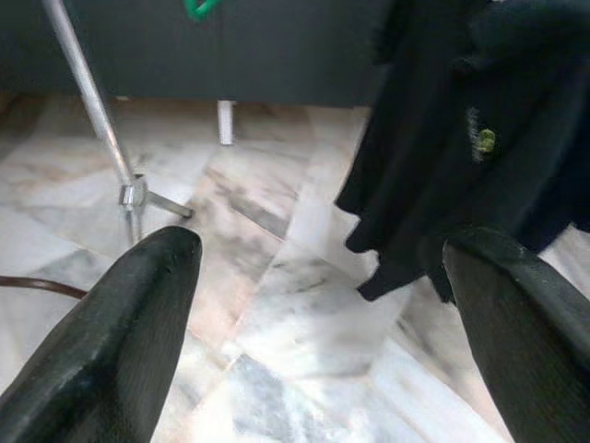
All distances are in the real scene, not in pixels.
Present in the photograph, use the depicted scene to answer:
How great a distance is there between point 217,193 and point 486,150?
0.770 m

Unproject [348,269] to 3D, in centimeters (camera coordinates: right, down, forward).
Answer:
(12.3, 12.5, 92.2)

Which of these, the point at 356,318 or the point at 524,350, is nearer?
the point at 524,350

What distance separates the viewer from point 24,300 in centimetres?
78.5

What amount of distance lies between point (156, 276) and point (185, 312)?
0.022m

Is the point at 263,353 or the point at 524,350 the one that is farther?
the point at 263,353

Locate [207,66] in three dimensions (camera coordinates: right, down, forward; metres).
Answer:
(-0.225, -0.379, 0.921)

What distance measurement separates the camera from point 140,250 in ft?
0.254

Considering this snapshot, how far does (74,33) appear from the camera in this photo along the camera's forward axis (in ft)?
1.516

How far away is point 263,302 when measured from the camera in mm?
841

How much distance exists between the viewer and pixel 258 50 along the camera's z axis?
2.953ft

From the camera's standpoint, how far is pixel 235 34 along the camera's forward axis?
34.21 inches

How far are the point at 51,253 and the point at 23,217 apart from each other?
0.149m

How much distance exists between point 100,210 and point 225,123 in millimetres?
429

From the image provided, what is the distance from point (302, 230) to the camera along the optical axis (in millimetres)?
992

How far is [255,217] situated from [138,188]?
0.399m

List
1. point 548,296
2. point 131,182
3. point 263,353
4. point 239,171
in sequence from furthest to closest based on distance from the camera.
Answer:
point 239,171, point 263,353, point 131,182, point 548,296

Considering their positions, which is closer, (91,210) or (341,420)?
(341,420)

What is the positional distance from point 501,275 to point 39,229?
1.066 metres

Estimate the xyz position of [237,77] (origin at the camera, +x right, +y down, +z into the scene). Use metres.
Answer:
(-0.156, -0.361, 0.948)

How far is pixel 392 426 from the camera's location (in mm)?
703

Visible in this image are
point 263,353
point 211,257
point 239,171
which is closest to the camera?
point 263,353

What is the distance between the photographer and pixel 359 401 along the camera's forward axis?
726 mm
